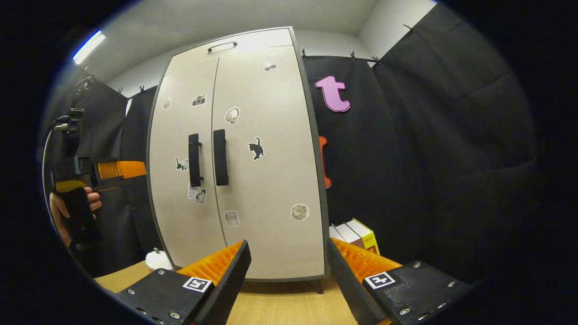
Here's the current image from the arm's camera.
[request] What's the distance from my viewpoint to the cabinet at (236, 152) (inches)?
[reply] Estimated at 15.8 in.
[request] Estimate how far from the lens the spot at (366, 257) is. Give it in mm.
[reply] Roughly 98 mm from the viewpoint.
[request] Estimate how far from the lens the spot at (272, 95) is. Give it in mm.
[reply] It's about 414 mm away.
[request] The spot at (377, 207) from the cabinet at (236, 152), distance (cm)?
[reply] That's roughly 77.8 cm.
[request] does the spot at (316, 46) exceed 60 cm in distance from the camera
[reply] yes
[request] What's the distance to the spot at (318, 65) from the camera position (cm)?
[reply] It's roughly 93.0 cm from the lens.
